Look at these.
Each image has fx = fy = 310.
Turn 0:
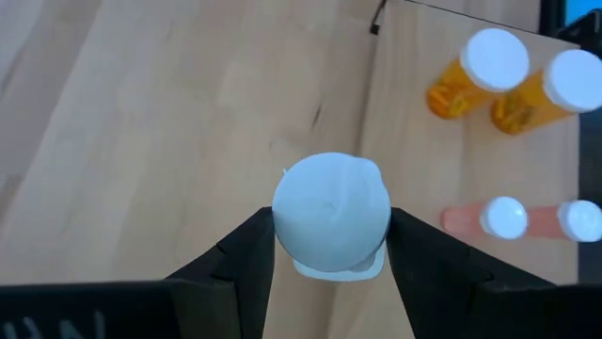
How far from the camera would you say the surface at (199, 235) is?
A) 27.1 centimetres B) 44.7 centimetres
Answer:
A) 27.1 centimetres
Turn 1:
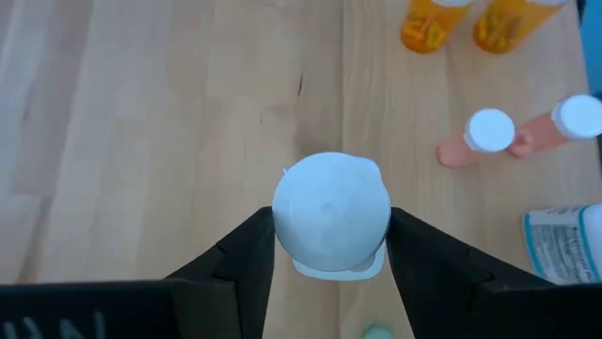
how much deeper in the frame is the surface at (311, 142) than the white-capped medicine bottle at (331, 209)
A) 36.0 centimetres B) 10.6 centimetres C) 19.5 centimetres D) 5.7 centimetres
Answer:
C) 19.5 centimetres
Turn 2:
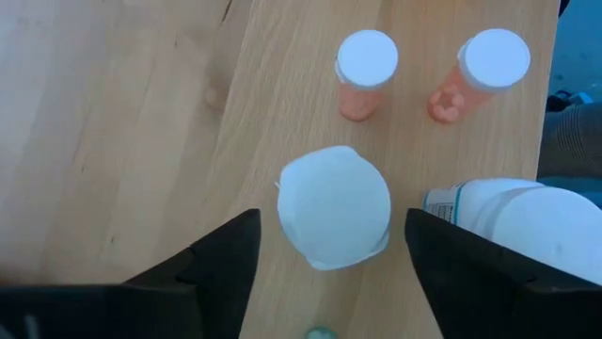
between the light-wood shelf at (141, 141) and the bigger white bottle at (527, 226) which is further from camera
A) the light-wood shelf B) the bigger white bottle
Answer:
A) the light-wood shelf
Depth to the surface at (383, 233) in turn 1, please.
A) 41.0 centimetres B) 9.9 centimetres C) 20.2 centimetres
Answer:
B) 9.9 centimetres
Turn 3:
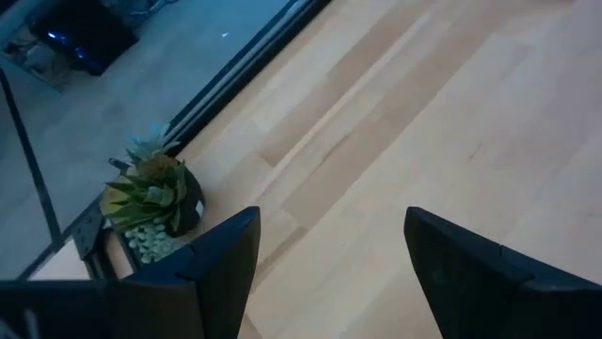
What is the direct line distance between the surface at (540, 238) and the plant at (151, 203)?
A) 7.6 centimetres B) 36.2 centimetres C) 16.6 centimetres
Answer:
B) 36.2 centimetres
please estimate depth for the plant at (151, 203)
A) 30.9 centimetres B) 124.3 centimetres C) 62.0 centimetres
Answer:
A) 30.9 centimetres
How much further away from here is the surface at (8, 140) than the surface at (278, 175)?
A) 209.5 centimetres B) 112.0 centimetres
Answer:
A) 209.5 centimetres
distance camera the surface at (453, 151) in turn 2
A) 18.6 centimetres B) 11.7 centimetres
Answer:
A) 18.6 centimetres
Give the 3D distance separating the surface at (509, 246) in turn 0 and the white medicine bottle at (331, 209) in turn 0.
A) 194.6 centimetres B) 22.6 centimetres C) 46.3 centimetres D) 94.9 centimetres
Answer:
B) 22.6 centimetres
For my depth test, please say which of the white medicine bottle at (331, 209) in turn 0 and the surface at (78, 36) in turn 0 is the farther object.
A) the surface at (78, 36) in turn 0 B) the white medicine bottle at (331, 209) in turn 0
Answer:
A) the surface at (78, 36) in turn 0
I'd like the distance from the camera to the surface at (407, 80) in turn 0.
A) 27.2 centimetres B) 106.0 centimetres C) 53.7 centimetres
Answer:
A) 27.2 centimetres
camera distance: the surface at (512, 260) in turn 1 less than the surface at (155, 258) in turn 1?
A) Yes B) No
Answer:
A) Yes
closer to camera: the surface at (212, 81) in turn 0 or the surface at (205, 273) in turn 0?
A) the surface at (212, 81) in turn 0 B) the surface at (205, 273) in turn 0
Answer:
B) the surface at (205, 273) in turn 0
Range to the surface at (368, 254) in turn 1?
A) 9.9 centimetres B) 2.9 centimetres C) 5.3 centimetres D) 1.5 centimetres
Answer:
A) 9.9 centimetres
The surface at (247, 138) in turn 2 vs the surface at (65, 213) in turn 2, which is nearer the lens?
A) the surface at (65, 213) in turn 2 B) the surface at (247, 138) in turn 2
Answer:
B) the surface at (247, 138) in turn 2
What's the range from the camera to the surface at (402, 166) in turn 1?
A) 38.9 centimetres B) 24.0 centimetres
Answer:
B) 24.0 centimetres
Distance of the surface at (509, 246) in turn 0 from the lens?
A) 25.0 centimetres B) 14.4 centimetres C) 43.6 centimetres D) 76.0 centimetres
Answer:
A) 25.0 centimetres
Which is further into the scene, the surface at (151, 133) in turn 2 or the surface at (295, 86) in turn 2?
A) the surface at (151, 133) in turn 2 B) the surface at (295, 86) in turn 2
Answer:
A) the surface at (151, 133) in turn 2
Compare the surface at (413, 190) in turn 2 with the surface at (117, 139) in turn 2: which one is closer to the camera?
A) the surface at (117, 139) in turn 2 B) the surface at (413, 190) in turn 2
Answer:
B) the surface at (413, 190) in turn 2
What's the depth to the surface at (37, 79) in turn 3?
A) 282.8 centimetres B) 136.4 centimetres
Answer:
A) 282.8 centimetres
